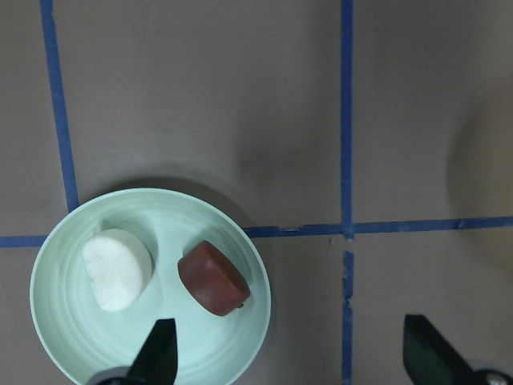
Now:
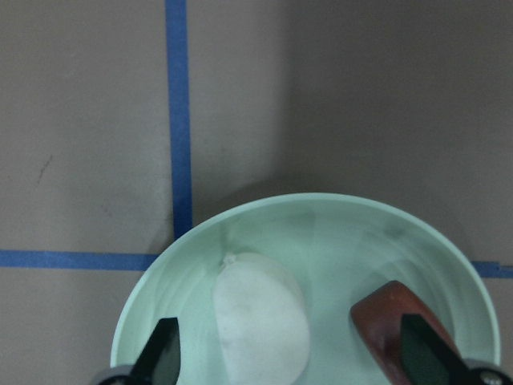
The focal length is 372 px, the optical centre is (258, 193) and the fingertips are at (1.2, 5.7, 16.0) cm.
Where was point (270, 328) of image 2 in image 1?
[115, 268]
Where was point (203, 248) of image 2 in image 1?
[83, 227]
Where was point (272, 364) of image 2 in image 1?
[118, 289]
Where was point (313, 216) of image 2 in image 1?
[148, 202]
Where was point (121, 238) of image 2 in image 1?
[37, 226]
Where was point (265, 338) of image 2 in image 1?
[113, 274]
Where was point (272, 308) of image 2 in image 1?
[115, 256]
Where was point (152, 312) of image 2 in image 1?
[58, 270]
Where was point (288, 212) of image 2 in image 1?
[132, 201]
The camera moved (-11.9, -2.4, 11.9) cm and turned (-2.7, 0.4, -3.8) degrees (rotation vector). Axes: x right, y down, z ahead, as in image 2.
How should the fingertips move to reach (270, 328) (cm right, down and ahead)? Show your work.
In image 1: (115, 268)
Lens distortion: small
Corrected for the turn = (115, 268) rotated by (2.7, -0.4, 3.8) degrees = (109, 240)
Parallax in x = 109 - 270 = -161 px
Pixels from centre = 109 - 258 = -149 px
Depth = (focal length * move right - pixels from centre * move ahead) / parallax = (372 * (-11.9) - (-149) * 11.9) / (-161) = (-4426.8 - (-1773.1)) / (-161) = -2653.7 / (-161) = 16.5 cm
Right of the camera = (x - centre x) * depth / focal length = (270 - 258) * 16.5 / 372 = 0.5 cm
Down from the camera = (y - centre y) * depth / focal length = (328 - 193) * 16.5 / 372 = 6.0 cm
From the fingertips = (right, down, depth) - fingertips = (0.5, 6.0, 16.5) - (1.2, 5.7, 16.0) = (-0.7, 0.3, 0.5) cm
Is that point where the fingertips would close? yes
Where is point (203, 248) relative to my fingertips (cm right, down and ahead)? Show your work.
In image 1: (83, 227)
Lens distortion: small
Corrected for the turn = (83, 227) rotated by (2.7, -0.4, 3.8) degrees = (79, 198)
Parallax in x = 79 - 203 = -124 px
Pixels from centre = 79 - 258 = -179 px
Depth = (focal length * move right - pixels from centre * move ahead) / parallax = (372 * (-11.9) - (-179) * 11.9) / (-124) = (-4426.8 - (-2130.1)) / (-124) = -2296.7 / (-124) = 18.5 cm
Right of the camera = (x - centre x) * depth / focal length = (203 - 258) * 18.5 / 372 = -2.7 cm
Down from the camera = (y - centre y) * depth / focal length = (248 - 193) * 18.5 / 372 = 2.7 cm
From the fingertips = (right, down, depth) - fingertips = (-2.7, 2.7, 18.5) - (1.2, 5.7, 16.0) = (-3.9, -3.0, 2.5) cm
Is that point where the fingertips would close? no
